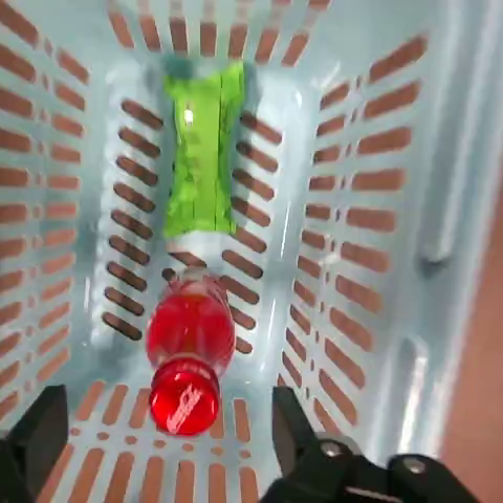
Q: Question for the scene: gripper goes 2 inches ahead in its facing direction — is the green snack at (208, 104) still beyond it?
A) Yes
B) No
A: A
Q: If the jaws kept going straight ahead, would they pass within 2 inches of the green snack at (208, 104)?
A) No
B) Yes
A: A
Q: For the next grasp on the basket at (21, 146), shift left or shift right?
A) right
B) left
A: B
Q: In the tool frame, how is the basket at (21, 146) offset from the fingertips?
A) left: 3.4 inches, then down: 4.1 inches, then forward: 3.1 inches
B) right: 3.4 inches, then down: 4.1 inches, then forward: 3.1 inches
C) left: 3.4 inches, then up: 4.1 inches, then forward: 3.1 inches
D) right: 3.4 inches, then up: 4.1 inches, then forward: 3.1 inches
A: C
